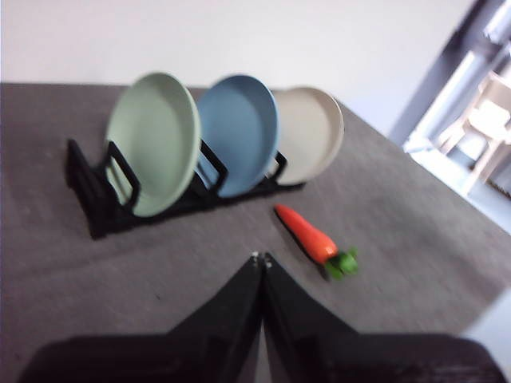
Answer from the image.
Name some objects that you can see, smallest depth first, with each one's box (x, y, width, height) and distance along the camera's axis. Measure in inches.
1. black dish rack: [65, 140, 239, 99]; 17.7 in
2. green plate: [106, 73, 94, 144]; 20.6 in
3. orange carrot: [274, 204, 84, 74]; 22.3 in
4. blue plate: [197, 75, 82, 122]; 23.6 in
5. beige plate: [275, 87, 69, 97]; 27.4 in

